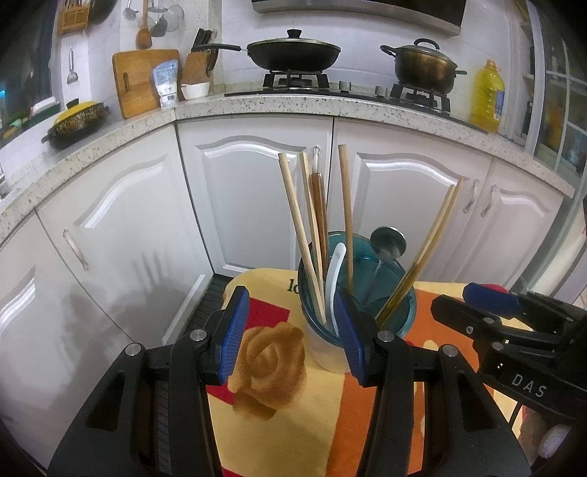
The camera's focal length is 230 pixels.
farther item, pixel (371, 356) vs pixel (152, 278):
Pixel (152, 278).
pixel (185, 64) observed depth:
67.0 centimetres.
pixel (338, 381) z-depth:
24.1 centimetres.
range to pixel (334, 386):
23.5 centimetres.
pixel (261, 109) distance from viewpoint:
46.2 centimetres.
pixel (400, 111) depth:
38.9 centimetres.
